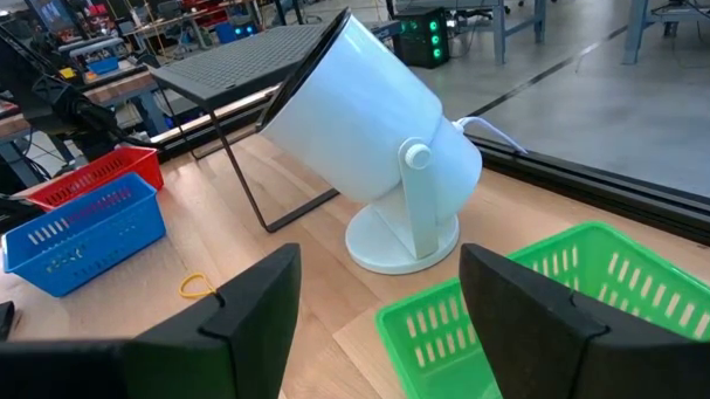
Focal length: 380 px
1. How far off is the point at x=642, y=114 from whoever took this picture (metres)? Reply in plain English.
Seen from the camera, the point at x=642, y=114 lies at a depth of 1.900 metres.
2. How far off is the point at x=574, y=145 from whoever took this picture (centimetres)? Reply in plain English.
The point at x=574, y=145 lies at roughly 180.4 centimetres from the camera.
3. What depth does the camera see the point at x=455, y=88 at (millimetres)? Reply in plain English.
The depth of the point at x=455, y=88 is 2765 millimetres.
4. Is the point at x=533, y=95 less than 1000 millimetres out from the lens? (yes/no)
No
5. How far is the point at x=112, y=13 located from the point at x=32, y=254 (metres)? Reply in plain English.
In the real scene, the point at x=112, y=13 and the point at x=32, y=254 are separated by 4.052 metres, point to point.
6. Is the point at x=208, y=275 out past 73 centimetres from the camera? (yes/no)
No
